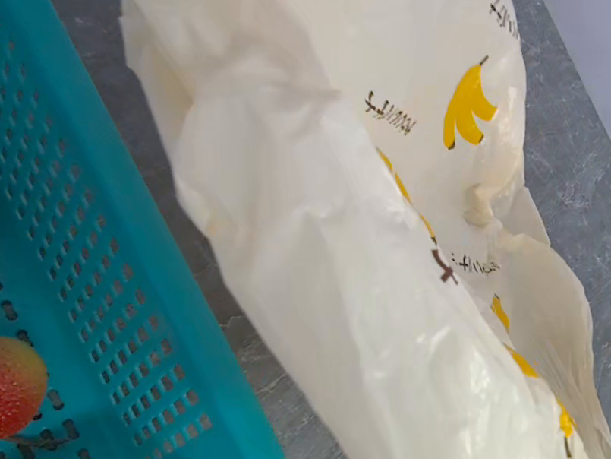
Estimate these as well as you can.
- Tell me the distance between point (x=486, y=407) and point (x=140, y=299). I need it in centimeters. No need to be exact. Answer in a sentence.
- The estimated distance from point (x=140, y=299) to point (x=486, y=407) is 17 centimeters.
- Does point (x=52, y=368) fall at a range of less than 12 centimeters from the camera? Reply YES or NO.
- NO
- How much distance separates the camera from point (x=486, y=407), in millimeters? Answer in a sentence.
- From the viewpoint of this photo, point (x=486, y=407) is 93 millimeters away.
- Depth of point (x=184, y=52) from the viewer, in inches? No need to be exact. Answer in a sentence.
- From the lens, point (x=184, y=52) is about 5 inches away.
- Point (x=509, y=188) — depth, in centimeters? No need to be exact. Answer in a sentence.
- The z-distance from the camera to point (x=509, y=188) is 33 centimeters.
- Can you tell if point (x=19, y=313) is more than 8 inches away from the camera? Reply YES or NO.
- YES
